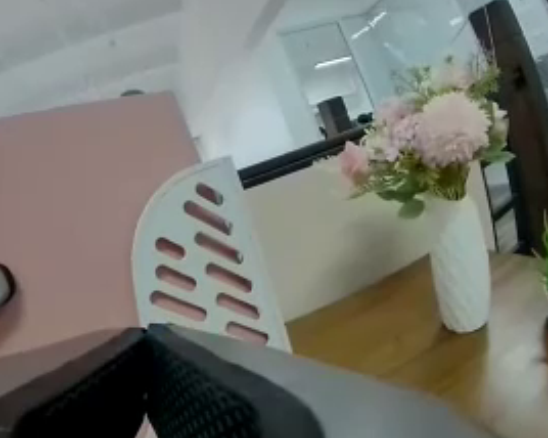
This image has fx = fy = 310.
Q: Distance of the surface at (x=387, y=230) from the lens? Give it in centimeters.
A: The depth is 65.0 cm.
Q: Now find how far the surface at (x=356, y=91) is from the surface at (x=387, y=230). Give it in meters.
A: Close to 3.671 m.
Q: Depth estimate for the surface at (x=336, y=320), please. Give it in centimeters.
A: Estimated at 55.8 cm.
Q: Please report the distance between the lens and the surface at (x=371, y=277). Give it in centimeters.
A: About 64.4 cm.
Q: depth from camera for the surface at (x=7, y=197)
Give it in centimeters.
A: That's 14.1 cm.
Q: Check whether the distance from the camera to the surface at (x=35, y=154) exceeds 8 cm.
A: Yes.
